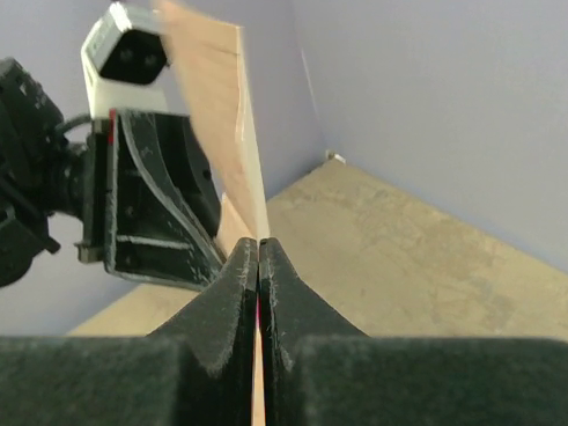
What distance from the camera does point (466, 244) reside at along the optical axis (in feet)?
2.359

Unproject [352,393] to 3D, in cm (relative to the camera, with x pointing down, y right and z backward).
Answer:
(1.2, 0.4, -3.3)

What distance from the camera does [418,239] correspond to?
751 mm

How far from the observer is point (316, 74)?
34.67 inches

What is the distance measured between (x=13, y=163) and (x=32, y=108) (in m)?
0.039

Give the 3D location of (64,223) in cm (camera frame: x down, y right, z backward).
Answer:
(1.7, -33.9, -76.1)

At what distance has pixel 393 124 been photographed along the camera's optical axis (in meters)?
0.777

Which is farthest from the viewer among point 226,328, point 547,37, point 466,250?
point 466,250

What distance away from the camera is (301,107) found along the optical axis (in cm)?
92.9

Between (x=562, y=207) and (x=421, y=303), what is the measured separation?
204 millimetres

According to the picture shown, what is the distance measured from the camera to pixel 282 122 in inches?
36.25

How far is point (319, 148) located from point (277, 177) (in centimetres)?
10.7

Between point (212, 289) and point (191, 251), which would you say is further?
point (191, 251)

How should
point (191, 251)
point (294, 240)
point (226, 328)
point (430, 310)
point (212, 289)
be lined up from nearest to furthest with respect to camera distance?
1. point (226, 328)
2. point (212, 289)
3. point (191, 251)
4. point (430, 310)
5. point (294, 240)

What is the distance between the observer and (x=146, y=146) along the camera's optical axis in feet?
0.944

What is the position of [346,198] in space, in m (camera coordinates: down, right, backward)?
(-0.025, 0.106, -0.862)

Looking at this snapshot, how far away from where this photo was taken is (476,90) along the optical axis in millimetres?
610

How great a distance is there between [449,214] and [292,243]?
246 millimetres

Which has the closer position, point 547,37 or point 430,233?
point 547,37

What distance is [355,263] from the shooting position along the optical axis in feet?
2.444

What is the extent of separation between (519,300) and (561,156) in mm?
183

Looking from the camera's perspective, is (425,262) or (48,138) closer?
(48,138)
